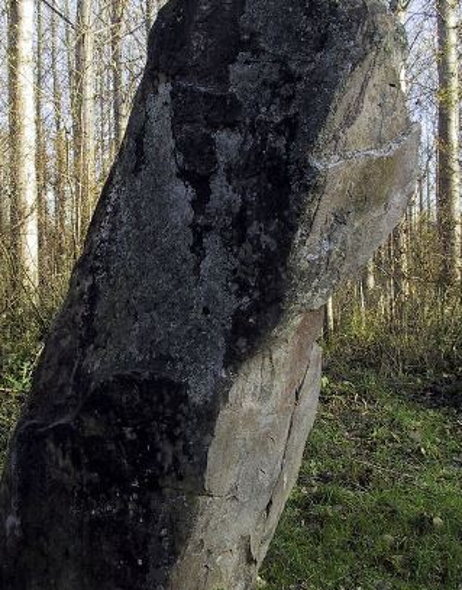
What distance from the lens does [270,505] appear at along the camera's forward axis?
3.60m

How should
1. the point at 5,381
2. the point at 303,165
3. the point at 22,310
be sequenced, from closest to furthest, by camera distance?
the point at 303,165
the point at 5,381
the point at 22,310

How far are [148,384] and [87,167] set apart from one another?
6282 millimetres

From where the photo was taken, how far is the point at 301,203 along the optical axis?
313cm

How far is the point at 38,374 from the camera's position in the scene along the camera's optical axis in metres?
3.48

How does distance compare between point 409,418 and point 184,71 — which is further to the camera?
point 409,418

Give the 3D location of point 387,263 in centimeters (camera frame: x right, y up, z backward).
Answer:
(190, 39, -980)

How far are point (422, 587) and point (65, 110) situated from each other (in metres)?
9.07

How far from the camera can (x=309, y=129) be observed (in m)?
3.14

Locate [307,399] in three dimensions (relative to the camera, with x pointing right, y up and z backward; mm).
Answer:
(348, -473, -3678)

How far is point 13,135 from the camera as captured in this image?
8.34 meters

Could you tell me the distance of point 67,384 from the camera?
131 inches

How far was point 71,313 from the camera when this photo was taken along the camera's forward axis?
135 inches

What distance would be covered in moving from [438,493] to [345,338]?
4163mm

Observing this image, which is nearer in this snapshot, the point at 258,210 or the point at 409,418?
the point at 258,210

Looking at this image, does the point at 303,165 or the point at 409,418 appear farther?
the point at 409,418

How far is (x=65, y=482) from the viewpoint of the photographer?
3.27 m

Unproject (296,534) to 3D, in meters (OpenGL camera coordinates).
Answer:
(0.36, -1.32, -4.49)

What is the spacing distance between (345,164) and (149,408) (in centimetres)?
125

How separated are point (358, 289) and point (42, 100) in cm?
538

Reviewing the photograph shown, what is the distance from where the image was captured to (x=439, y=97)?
949 cm

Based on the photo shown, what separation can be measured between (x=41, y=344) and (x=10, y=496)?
4.35 m

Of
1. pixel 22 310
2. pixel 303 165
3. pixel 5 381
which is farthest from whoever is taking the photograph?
pixel 22 310
